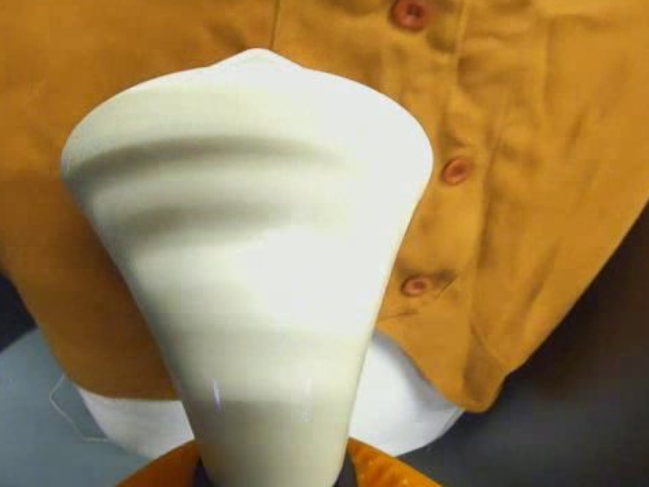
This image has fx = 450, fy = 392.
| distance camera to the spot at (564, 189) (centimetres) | 19.8 |
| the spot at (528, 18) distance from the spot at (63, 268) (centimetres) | 23.6 |
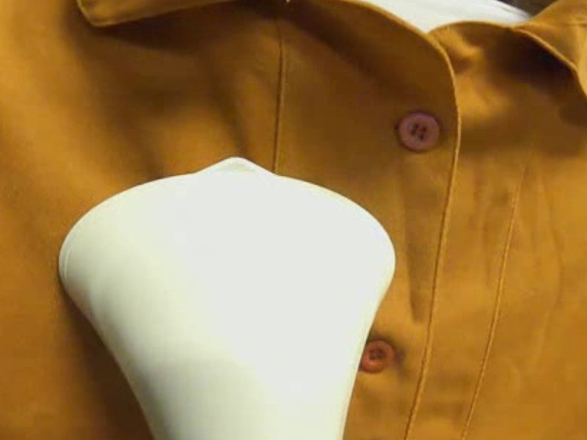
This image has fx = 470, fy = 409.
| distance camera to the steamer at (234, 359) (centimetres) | 10.4 |
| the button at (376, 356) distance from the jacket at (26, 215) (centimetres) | 13.9 |
